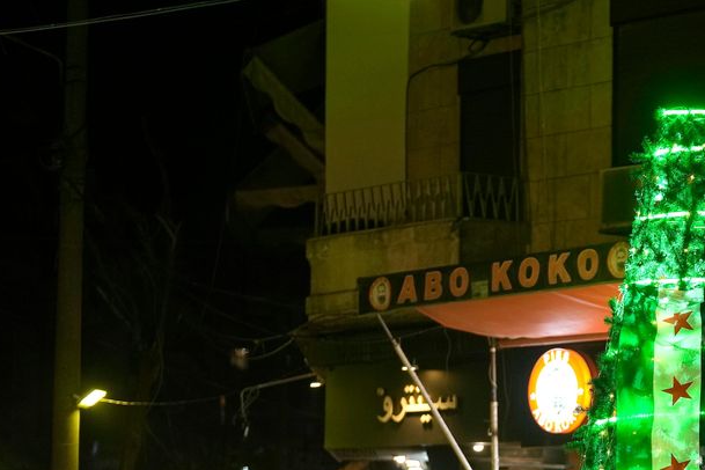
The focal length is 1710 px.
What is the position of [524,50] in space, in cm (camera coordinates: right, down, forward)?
(194, -208, 1929)

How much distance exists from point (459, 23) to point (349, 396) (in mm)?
5051

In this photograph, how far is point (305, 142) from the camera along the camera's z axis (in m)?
23.3

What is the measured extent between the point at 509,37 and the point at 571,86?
1.23m

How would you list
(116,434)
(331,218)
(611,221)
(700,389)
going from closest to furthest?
(700,389)
(611,221)
(331,218)
(116,434)

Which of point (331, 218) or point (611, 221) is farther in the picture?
point (331, 218)

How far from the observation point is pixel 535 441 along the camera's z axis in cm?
1886

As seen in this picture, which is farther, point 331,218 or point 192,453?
point 192,453

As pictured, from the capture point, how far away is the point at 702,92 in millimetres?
17453

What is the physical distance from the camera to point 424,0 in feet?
68.7

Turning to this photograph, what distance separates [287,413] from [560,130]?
4713cm

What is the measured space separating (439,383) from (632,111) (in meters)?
4.25

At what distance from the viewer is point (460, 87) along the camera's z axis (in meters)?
20.2

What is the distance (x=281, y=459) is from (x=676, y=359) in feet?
147

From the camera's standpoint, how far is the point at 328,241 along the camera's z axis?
20987 millimetres

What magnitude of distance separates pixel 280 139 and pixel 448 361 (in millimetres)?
4967

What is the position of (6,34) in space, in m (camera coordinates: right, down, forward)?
(-3.84, -2.23, 18.78)

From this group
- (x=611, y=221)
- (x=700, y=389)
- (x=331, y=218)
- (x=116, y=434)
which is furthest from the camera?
(x=116, y=434)

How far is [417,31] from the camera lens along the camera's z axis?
68.7 feet

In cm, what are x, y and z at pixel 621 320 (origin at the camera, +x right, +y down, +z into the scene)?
(190, 60, 1217)

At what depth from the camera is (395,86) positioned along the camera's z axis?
68.8 feet

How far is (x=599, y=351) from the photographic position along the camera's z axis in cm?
1842
